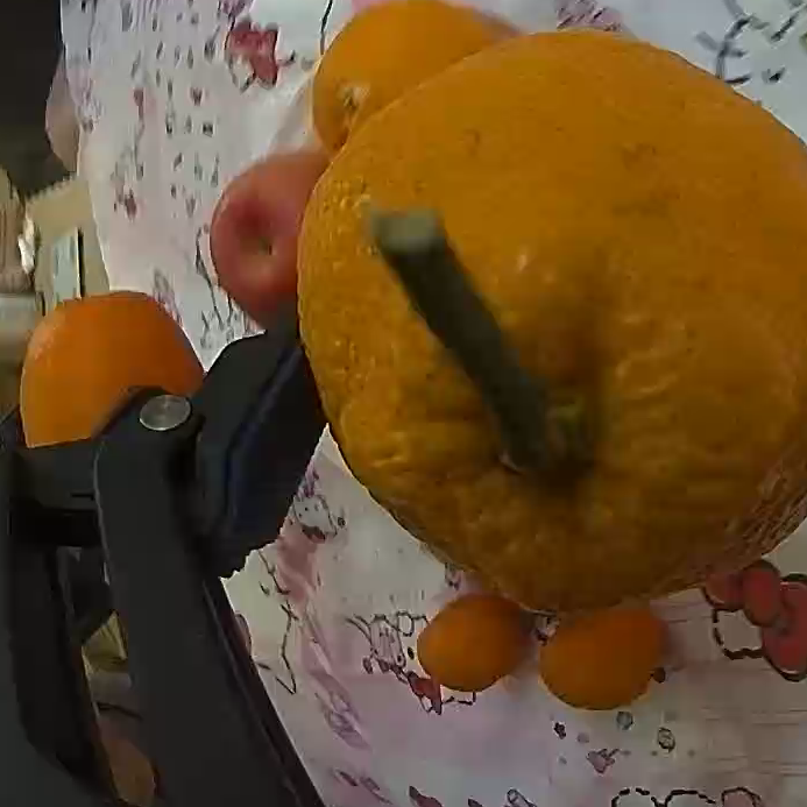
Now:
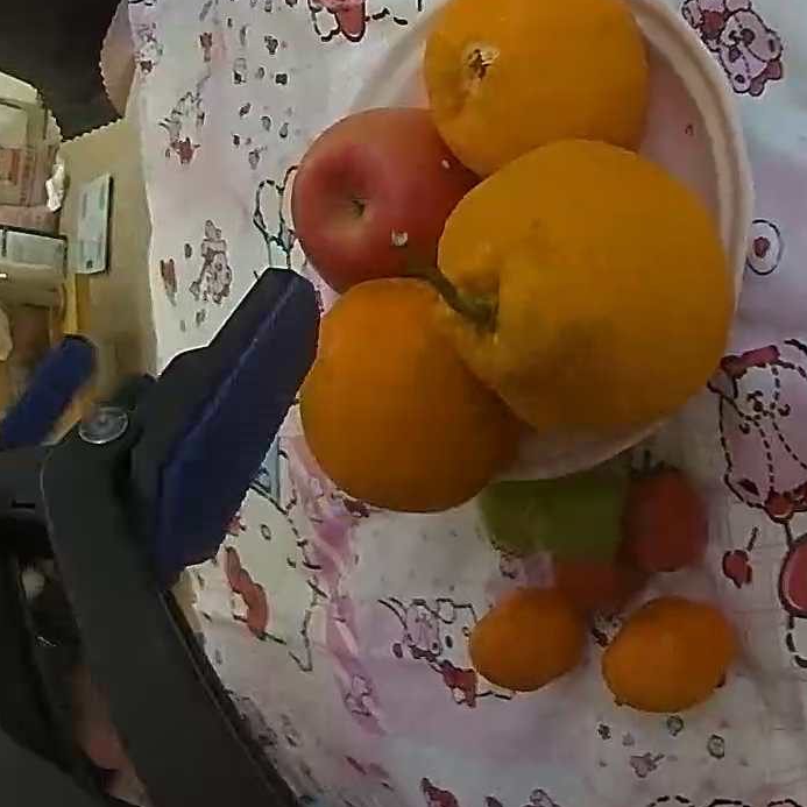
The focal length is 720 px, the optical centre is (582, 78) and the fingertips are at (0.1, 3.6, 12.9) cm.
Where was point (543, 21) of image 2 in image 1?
[408, 63]
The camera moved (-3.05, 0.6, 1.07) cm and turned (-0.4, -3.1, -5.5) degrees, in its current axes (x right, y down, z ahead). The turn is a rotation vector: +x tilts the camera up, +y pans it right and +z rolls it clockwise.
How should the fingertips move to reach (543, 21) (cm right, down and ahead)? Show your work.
In image 1: (408, 63)
Lens distortion: small
With the camera's turn undone = (408, 63) rotated by (0.4, 3.1, 5.5) degrees = (451, 44)
Parallax in x = 451 - 543 = -92 px
Pixels from centre = 451 - 582 = -131 px
Depth = (focal length * move right - pixels from centre * move ahead) / parallax = (720 * (-3.05) - (-131) * 1.07) / (-92) = (-2196 - (-140.17)) / (-92) = -2055.83 / (-92) = 22.3 cm
Right of the camera = (x - centre x) * depth / focal length = (543 - 582) * 22.3 / 720 = -1.2 cm
Down from the camera = (y - centre y) * depth / focal length = (21 - 78) * 22.3 / 720 = -1.8 cm
From the fingertips = (right, down, depth) - fingertips = (-1.2, -1.8, 22.3) - (0.1, 3.6, 12.9) = (-1.3, -5.4, 9.4) cm
Would closing now pinch that exact spot? no
